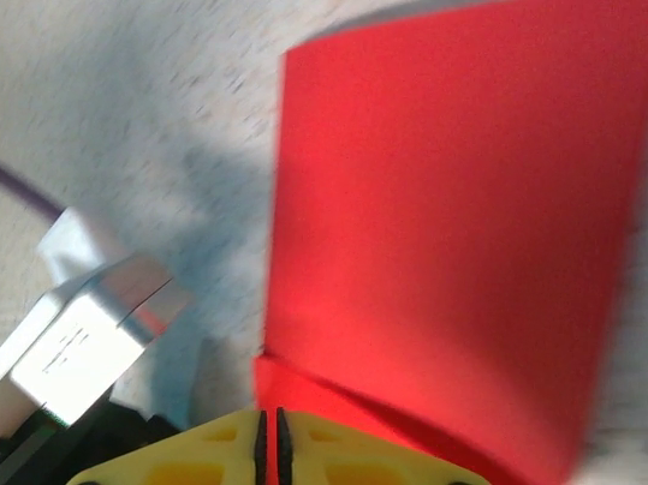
offset from gripper axis to the red paper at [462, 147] = right: 4.6 cm and up: 4.6 cm
the red paper distance from viewpoint = 11.4 cm
